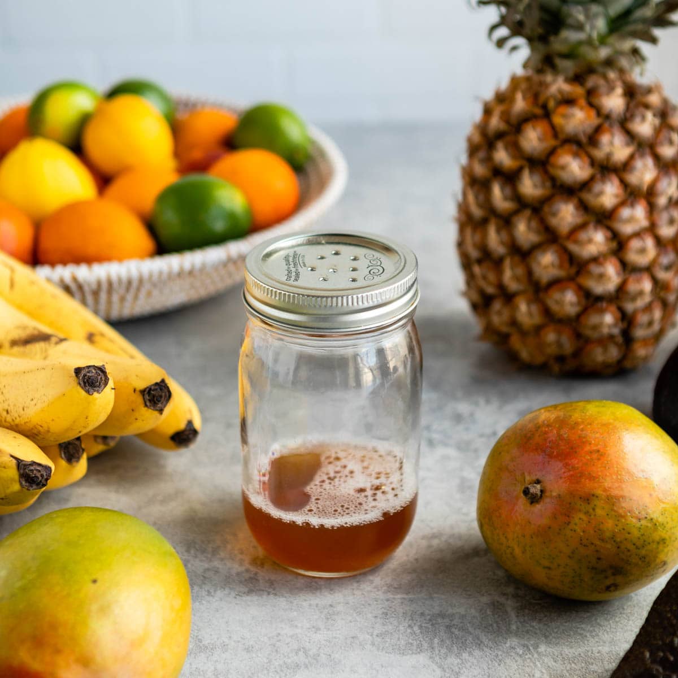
1. distance from camera to the green lime at pixel [199, 213] in centimetres? Digits only.
72.8
2. If I'm looking through this camera, how far away is the perforated lid with holes at pixel [331, 281] in centimetres? Digits only.
52.5
3. Identify whichever of the yellow lemon at pixel [126, 135] and the yellow banana at pixel [176, 422] lies farther from the camera.
yellow lemon
4. Need the farther of the orange at pixel [94, 234] and the glass mason jar from the camera.
orange
5. In this picture, how far from the camera is point [75, 238] in centimetres? Digits only.
71.1
6. I need to know which of point [45, 125] and point [628, 152] is farther from the camera.
point [45, 125]
7. how far is it the yellow banana at pixel [176, 422] to the glass mason jar at pixel [331, 401]
Answer in centimetres. Digits only.
9.1
